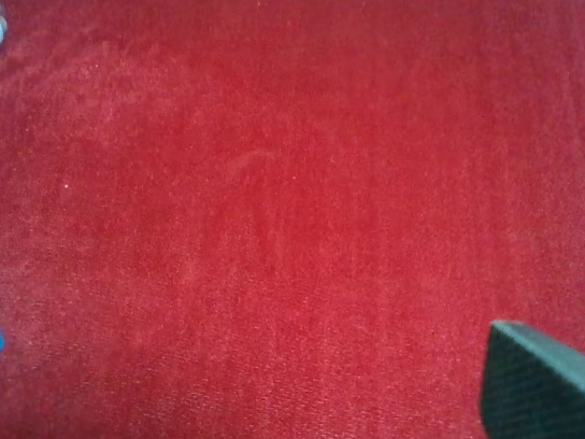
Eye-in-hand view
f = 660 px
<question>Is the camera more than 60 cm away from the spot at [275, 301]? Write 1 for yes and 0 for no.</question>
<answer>0</answer>
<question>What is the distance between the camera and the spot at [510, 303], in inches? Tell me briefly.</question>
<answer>The estimated depth of the spot at [510, 303] from the camera is 14.9 in.</answer>
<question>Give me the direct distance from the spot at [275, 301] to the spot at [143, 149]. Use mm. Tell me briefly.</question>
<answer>The spot at [275, 301] and the spot at [143, 149] sit about 149 mm from each other.</answer>
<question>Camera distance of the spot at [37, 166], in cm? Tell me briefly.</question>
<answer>The spot at [37, 166] has a depth from the camera of 45.1 cm.</answer>
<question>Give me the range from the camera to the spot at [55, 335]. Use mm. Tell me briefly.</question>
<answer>The camera is separated from the spot at [55, 335] by 386 mm.</answer>
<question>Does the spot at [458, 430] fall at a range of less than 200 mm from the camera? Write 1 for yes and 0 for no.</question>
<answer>0</answer>
